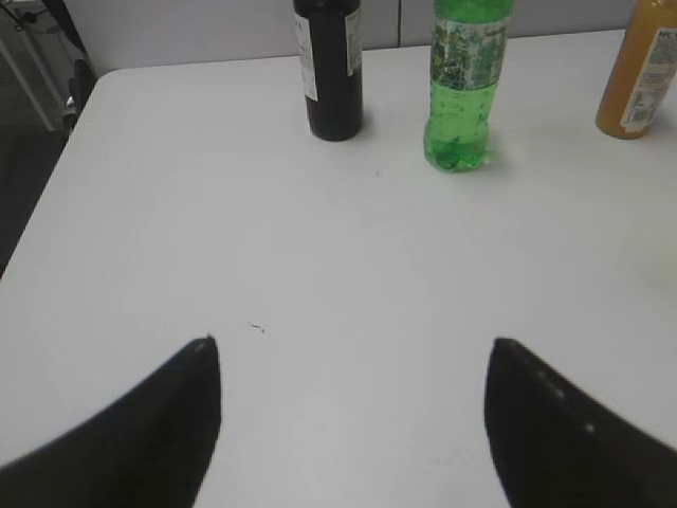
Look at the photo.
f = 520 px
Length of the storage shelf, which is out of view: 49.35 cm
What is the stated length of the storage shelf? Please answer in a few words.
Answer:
49.35 cm
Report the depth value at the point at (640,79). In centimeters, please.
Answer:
The point at (640,79) sits 45.8 cm from the camera.
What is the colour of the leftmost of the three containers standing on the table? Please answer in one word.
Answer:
Black
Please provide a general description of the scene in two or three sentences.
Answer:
A largely empty, pale tabletop fills most of the view, with three containers standing along its far side, their tops cut off by the edge of the photo. Two dark, blurred shapes, probably the gripper's fingers, extend into the lower corners.
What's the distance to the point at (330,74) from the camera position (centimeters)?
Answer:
The picture puts the point at (330,74) at a depth of 46.7 cm.
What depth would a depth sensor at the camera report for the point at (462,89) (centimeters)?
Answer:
Measured from the camera, the point at (462,89) is 41.7 cm away.
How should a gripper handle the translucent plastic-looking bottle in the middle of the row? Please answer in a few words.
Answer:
Grip gently and keep it upright.
